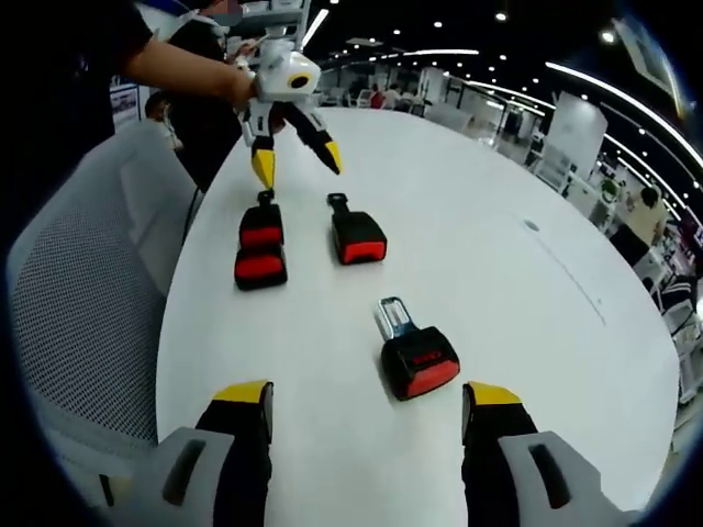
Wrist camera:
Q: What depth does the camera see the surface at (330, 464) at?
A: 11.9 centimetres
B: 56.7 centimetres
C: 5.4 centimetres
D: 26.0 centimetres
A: A
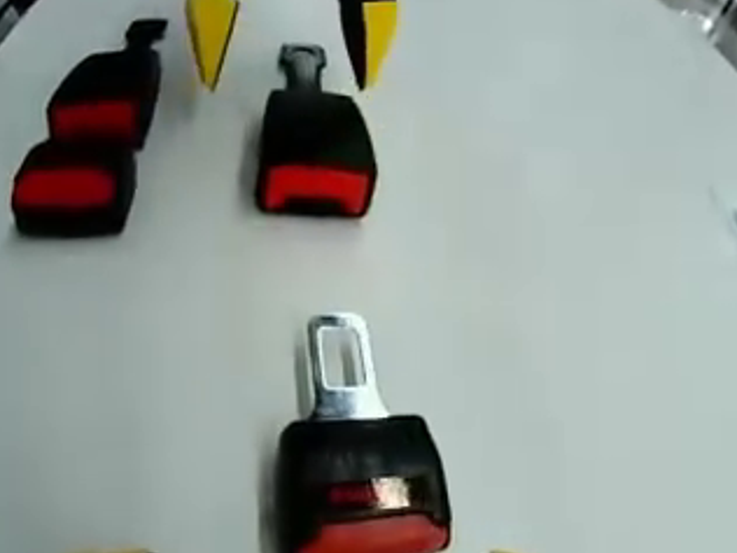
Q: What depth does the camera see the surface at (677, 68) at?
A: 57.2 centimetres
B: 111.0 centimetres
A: A
